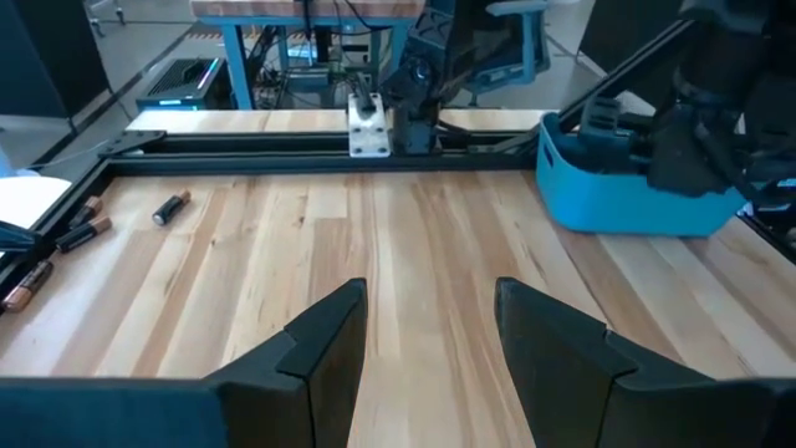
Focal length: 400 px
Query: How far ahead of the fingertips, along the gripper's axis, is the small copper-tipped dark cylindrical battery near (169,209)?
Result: 30.2cm.
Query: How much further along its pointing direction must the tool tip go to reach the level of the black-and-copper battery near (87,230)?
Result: 26.5cm.
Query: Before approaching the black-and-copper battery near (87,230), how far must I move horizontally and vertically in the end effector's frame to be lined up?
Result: Left by 31.5cm, down by 8.0cm.
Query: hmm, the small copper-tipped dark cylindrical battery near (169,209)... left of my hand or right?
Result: Left.
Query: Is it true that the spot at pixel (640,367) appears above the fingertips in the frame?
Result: No.
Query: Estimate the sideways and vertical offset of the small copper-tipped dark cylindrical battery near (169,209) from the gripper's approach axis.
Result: Left by 25.3cm, down by 7.0cm.
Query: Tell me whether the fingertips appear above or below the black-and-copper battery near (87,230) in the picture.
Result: Below.
